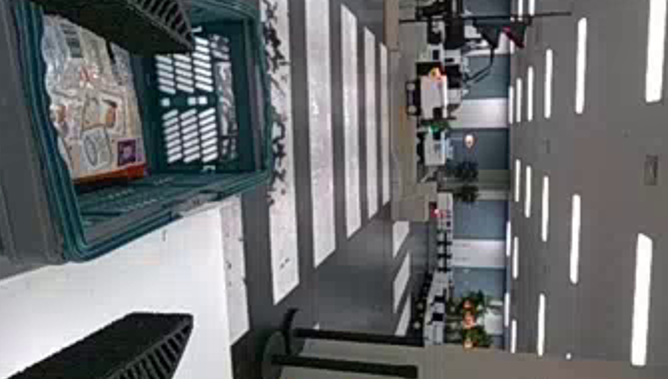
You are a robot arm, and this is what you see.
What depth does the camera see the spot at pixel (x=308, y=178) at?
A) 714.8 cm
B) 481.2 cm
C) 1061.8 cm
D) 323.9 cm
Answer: D)
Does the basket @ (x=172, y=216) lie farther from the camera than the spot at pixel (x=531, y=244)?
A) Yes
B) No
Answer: B)
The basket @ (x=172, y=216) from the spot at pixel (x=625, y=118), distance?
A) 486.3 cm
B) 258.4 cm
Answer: A)
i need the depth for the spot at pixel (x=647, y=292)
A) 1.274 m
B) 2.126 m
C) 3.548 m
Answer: C)
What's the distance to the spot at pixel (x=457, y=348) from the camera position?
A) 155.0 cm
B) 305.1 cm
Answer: B)
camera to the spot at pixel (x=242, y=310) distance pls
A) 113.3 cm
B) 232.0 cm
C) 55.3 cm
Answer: B)
